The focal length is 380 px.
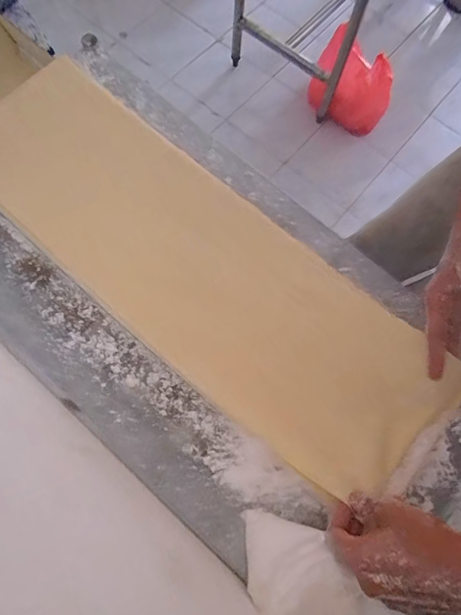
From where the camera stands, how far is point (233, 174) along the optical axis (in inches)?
20.95

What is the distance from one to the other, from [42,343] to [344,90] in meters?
1.409

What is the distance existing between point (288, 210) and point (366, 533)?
0.383m

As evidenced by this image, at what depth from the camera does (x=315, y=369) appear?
0.468 meters

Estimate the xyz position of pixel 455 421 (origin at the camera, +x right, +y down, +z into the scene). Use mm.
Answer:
(266, 135, 450)

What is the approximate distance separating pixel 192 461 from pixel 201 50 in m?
1.742

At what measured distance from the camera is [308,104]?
1.526 meters

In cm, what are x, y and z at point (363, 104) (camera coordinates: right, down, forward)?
(50.7, -77.6, 144.9)

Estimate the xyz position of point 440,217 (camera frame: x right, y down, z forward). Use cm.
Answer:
(39.4, -16.9, 71.2)

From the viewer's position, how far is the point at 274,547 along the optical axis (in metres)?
0.386

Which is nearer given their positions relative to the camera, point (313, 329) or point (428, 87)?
point (313, 329)

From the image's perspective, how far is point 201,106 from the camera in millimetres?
1485

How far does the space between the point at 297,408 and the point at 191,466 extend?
140mm

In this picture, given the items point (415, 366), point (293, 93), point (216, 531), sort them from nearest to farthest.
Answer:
point (216, 531) → point (415, 366) → point (293, 93)

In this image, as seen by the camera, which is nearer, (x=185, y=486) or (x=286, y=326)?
(x=185, y=486)

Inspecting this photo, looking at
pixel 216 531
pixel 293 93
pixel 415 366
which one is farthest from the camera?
pixel 293 93

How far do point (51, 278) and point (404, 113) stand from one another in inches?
70.94

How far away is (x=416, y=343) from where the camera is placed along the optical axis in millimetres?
451

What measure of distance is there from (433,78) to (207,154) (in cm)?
172.4

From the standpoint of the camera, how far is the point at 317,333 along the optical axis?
47.8cm

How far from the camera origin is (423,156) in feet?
4.614

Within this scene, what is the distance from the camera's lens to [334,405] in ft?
1.485

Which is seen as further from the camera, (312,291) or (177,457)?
(312,291)
